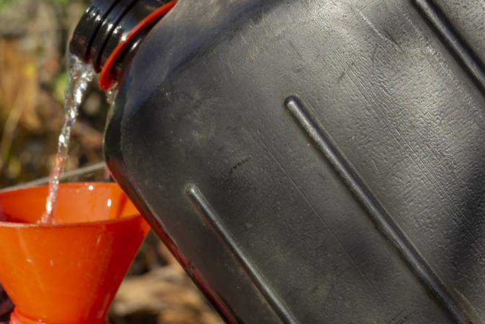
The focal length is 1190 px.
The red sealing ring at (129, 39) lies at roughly 0.643 m from the camera.
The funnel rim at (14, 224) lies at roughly 0.607 m from the camera.
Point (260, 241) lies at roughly 0.607 m from the camera.
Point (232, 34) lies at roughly 0.605 m from the camera.
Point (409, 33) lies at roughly 0.581 m from the camera.
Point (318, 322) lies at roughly 0.606 m from the camera.
